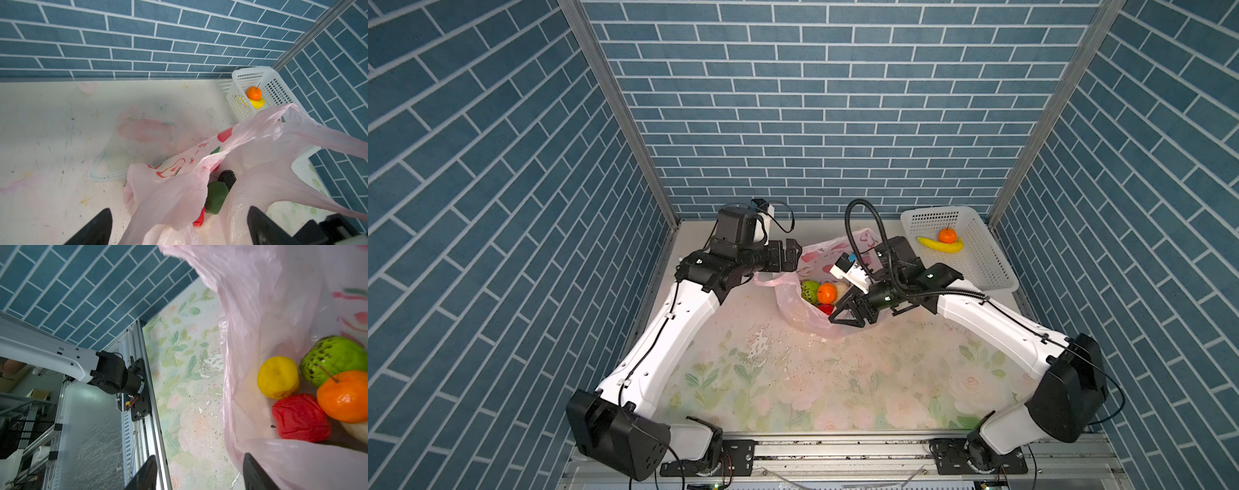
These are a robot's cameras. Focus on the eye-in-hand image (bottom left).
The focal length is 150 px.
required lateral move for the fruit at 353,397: right
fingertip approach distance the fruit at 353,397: 0.069 m
